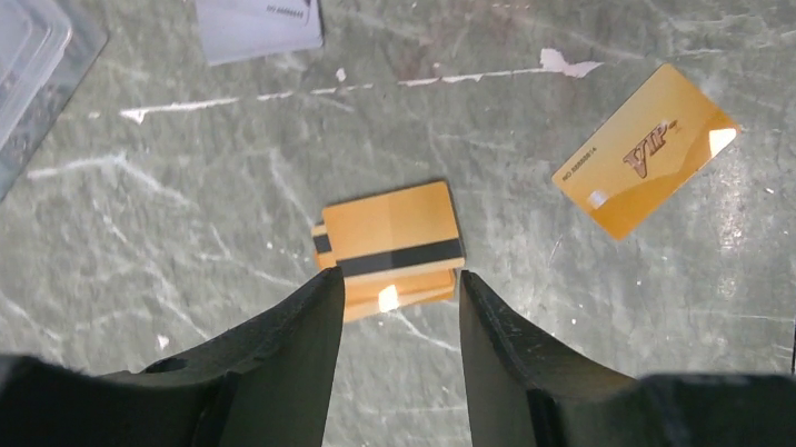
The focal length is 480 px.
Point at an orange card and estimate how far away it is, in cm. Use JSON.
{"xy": [668, 130], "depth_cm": 25.7}
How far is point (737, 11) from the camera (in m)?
0.24
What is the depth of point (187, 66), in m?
0.33
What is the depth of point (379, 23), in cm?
28.5
